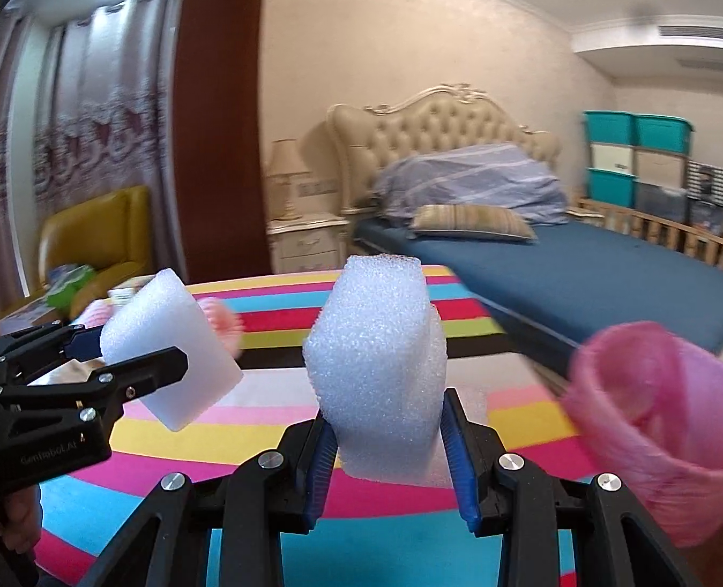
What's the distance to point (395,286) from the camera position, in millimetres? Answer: Approx. 96 millimetres
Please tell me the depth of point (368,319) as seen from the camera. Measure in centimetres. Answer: Approx. 8.4 centimetres
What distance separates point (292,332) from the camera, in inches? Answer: Approx. 15.8 inches
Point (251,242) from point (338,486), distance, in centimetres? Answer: Approx. 81.7 centimetres
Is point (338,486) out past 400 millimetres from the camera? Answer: No
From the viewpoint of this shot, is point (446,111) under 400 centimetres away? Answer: Yes
